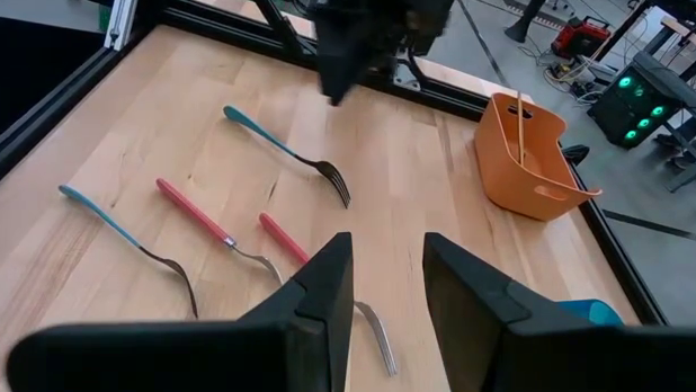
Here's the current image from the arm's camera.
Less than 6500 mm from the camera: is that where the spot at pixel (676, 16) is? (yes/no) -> Yes.
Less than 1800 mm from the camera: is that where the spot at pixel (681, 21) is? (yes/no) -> No.
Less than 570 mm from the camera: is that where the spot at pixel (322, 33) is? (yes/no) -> Yes.
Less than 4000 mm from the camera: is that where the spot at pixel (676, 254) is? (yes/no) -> Yes.
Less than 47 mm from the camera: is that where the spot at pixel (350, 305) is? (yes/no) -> No.
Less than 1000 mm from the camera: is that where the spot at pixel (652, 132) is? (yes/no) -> No.
